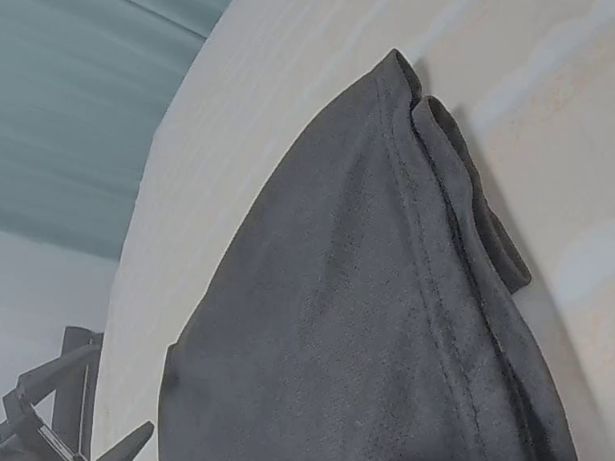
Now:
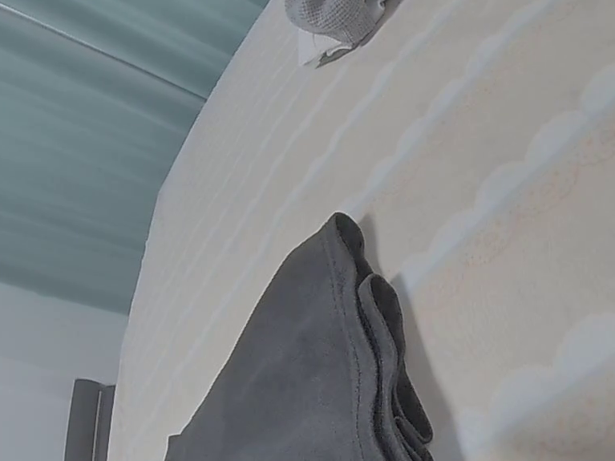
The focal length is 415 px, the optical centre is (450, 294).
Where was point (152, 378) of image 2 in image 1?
[144, 311]
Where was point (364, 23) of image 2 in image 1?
out of view
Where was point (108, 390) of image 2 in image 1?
[99, 335]
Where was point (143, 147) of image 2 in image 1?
[142, 88]
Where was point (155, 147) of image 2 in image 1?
[155, 89]
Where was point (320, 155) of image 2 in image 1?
[339, 50]
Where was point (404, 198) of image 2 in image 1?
[441, 69]
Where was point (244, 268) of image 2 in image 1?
[248, 177]
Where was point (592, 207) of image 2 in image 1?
out of view
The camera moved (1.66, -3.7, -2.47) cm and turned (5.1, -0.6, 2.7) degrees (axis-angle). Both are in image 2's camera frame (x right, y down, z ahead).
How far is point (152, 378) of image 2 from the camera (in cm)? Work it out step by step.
In image 1: (144, 311)
Lens distortion: too large to triangulate
Depth by eye: about 56.1 cm
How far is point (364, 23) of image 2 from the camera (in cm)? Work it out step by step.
In image 1: out of view, so can't triangulate
Depth by eye: about 29.1 cm
